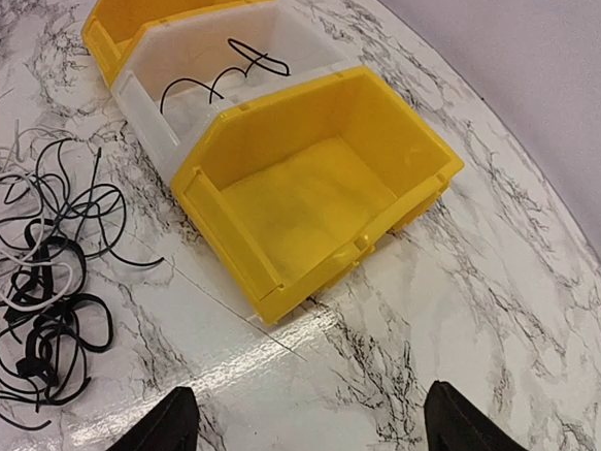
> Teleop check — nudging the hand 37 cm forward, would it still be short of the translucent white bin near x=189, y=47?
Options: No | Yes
No
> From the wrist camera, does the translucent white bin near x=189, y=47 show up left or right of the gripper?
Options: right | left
left
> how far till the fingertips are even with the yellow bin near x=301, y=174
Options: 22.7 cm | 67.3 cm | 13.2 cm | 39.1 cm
22.7 cm
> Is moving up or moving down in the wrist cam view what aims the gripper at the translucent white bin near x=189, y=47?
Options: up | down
up
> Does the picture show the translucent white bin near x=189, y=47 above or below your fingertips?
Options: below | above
above
